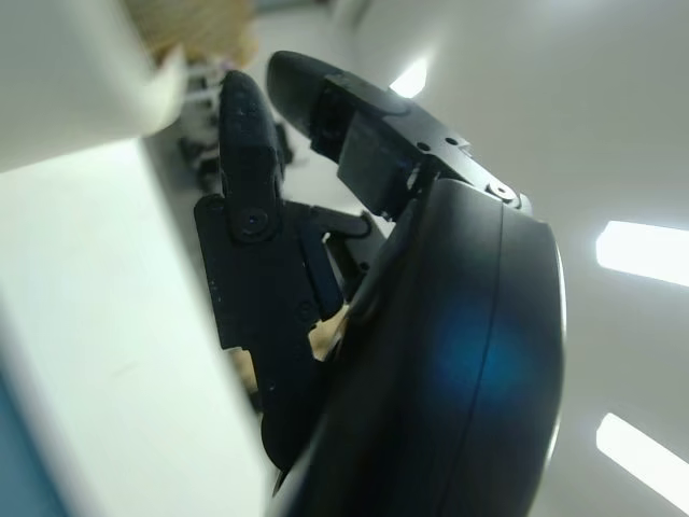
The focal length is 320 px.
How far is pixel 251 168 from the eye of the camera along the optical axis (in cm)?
7.8

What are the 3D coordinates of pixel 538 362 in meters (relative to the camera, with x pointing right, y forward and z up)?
(0.037, 0.058, -0.020)

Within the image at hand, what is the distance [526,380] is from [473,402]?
0.01 m

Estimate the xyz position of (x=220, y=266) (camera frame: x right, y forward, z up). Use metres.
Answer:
(-0.026, 0.074, -0.003)

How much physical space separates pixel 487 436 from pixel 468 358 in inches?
0.49

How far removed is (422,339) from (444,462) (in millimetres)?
19

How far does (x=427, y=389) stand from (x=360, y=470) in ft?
0.06

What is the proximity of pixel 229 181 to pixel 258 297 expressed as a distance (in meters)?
0.03

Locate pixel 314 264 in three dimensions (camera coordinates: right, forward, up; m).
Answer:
(-0.004, 0.079, -0.003)

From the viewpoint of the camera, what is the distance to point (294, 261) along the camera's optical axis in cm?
7.6

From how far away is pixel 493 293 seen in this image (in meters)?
0.06

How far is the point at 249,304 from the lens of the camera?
0.07 m

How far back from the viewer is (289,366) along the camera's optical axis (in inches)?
2.79

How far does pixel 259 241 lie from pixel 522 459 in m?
0.07

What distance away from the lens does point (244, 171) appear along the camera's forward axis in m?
0.08

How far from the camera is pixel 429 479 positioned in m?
0.05

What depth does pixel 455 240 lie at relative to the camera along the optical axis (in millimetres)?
64

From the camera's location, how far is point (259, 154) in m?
0.08
